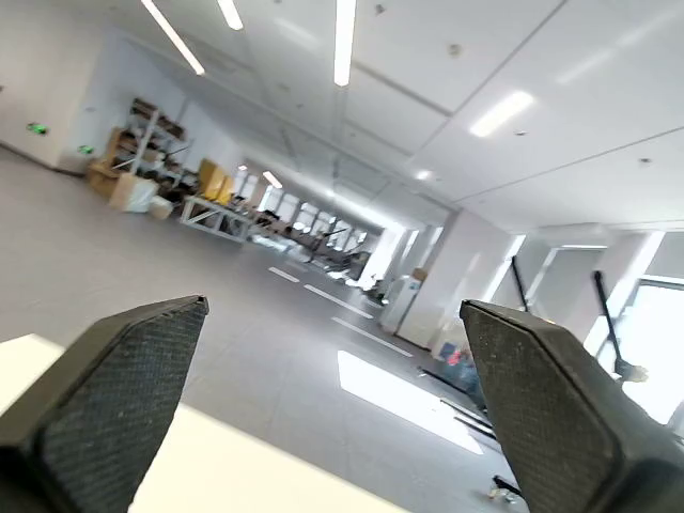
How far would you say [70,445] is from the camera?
0.049 m

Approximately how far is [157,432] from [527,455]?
0.264 feet

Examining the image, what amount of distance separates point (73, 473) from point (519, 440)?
0.082 m

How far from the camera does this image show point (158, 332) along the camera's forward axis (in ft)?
0.240

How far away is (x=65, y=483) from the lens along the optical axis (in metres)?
0.048

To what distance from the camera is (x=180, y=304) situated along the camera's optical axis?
0.275 ft

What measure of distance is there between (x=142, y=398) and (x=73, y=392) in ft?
0.064

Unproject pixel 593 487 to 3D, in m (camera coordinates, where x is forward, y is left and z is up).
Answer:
(0.049, -0.038, -0.032)

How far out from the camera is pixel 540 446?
63 mm

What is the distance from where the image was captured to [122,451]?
2.43 inches

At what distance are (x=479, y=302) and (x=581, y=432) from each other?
0.042 metres

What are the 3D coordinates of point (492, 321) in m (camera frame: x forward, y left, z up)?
(0.081, -0.038, -0.010)

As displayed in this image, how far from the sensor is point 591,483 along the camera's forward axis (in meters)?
0.050

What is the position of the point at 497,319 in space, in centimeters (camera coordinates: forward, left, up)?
(7.9, -3.8, -1.0)

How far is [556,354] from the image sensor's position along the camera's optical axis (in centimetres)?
6.2

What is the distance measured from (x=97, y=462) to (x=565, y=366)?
84 mm

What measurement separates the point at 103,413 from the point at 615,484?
0.266 ft

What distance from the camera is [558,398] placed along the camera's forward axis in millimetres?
59
